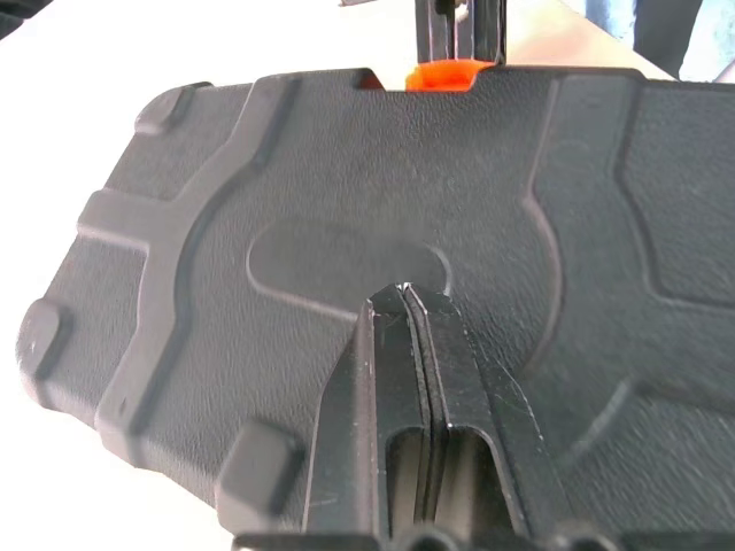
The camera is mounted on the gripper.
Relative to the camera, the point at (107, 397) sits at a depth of 4.9 inches.
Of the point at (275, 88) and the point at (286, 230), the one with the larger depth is the point at (275, 88).
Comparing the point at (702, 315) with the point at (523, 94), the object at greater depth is the point at (523, 94).
